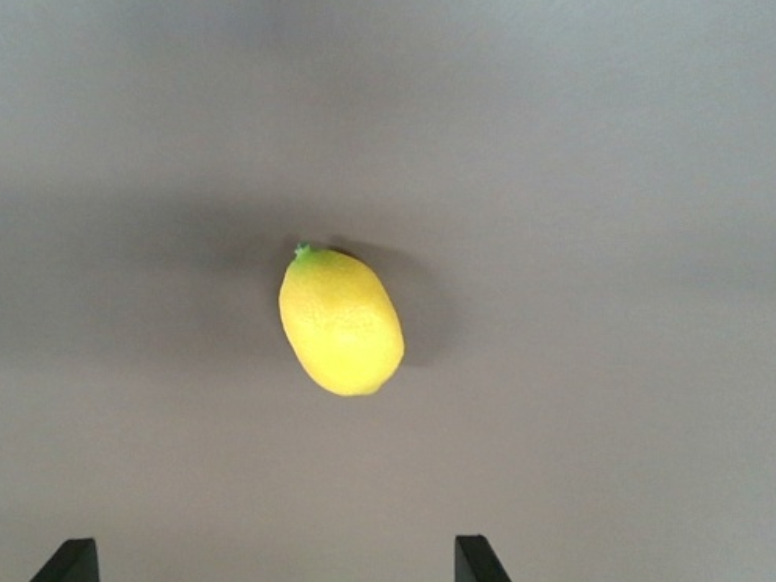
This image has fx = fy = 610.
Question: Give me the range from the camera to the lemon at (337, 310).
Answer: 0.313m.

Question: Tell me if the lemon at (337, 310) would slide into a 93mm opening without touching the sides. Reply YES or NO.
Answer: YES.

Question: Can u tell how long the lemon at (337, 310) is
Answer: 0.092m.

